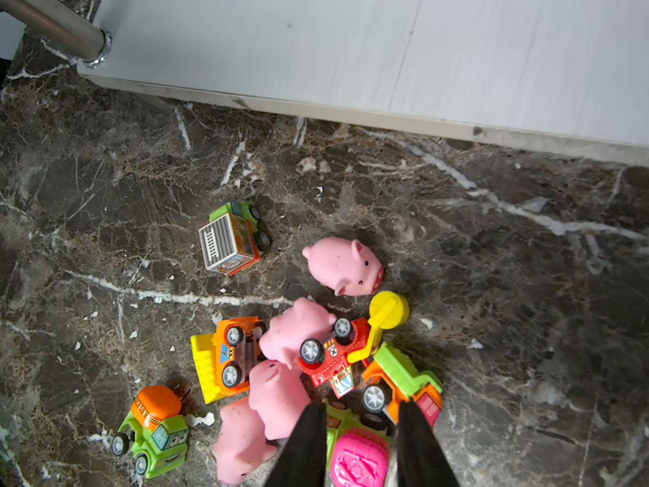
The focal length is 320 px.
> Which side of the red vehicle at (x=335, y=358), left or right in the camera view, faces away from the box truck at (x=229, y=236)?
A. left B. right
B. right
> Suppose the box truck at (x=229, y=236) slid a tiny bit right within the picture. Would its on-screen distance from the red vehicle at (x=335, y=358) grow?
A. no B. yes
A. no
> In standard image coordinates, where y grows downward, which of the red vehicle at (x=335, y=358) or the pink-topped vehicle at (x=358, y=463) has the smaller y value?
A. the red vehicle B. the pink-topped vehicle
A. the red vehicle
